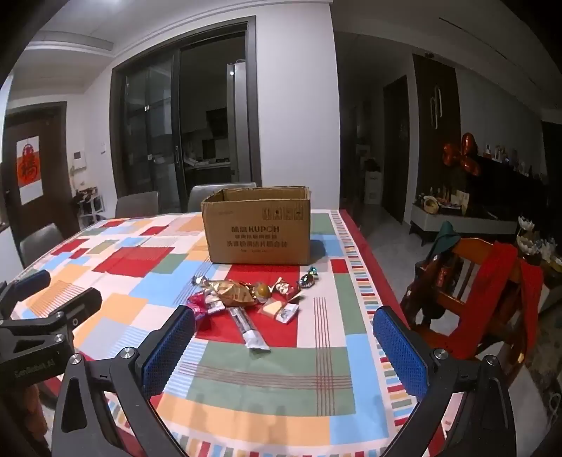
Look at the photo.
[request] Before I do anything, I need to know how wide the cardboard box at pixel (260, 224) is. Use millimetres. Leave out the unit.
[reply] 230
